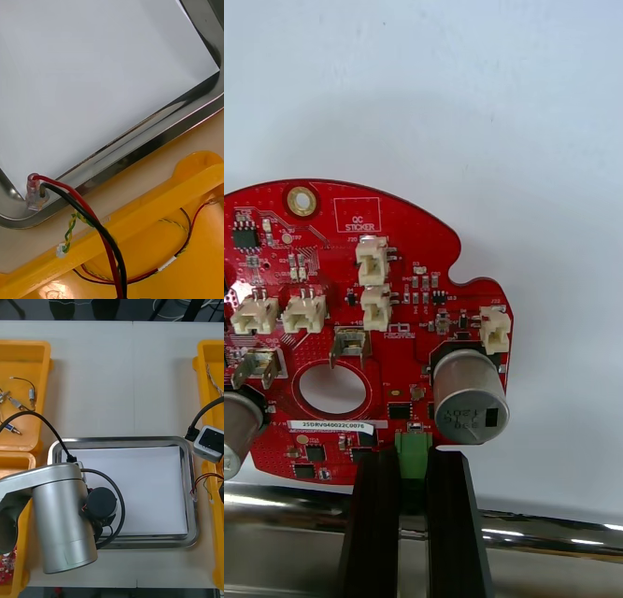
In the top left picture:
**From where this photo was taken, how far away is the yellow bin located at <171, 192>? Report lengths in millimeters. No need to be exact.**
204

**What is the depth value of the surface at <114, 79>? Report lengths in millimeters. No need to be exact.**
248

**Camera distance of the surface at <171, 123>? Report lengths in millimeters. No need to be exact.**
233

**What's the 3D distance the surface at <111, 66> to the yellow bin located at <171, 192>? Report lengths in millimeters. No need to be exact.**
117

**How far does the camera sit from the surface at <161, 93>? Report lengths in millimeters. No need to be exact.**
249

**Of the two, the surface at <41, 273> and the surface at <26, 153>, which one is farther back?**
surface at <26, 153>

